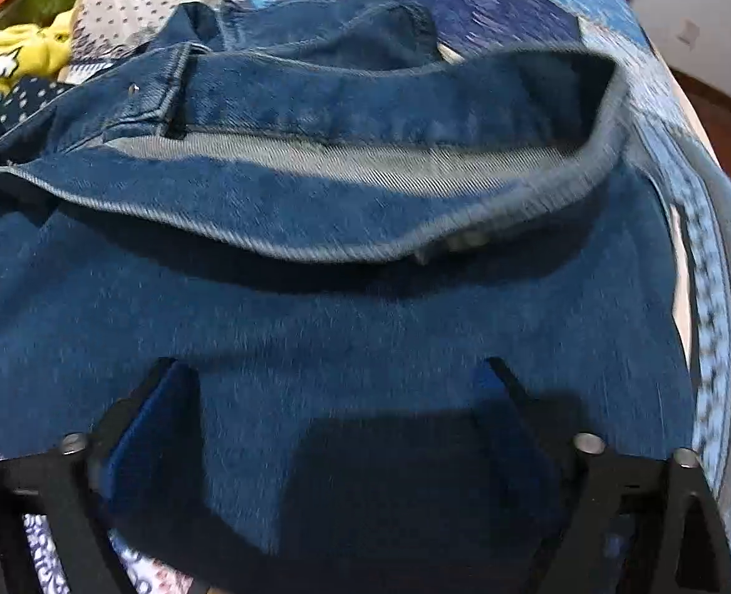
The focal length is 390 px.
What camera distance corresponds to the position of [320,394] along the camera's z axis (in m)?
0.125

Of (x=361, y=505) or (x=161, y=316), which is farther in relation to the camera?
(x=161, y=316)

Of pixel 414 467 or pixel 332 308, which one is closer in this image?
pixel 414 467

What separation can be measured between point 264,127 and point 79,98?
12.7 centimetres

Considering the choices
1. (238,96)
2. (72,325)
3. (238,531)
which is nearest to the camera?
(238,531)

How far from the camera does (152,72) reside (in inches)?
5.60

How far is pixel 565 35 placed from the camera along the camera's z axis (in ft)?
0.903

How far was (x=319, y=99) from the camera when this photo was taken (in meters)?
0.146

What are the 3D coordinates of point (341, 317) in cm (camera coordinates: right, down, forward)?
(-0.8, 0.7, 13.5)

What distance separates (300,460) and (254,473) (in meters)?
0.016

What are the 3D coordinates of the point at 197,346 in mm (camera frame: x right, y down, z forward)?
(-59, 19, 128)

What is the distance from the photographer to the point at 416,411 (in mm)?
121

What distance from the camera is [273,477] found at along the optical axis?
4.48 inches

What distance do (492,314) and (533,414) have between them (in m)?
0.053

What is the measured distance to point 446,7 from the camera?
25.5 centimetres

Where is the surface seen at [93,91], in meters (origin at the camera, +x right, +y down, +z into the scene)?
(-0.148, -0.111, 0.152)

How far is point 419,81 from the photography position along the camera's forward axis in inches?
5.38

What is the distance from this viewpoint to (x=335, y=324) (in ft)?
0.438

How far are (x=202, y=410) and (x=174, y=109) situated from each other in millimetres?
131

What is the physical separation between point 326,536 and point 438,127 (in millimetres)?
151

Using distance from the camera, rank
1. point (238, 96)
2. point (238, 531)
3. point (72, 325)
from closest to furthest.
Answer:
1. point (238, 531)
2. point (72, 325)
3. point (238, 96)
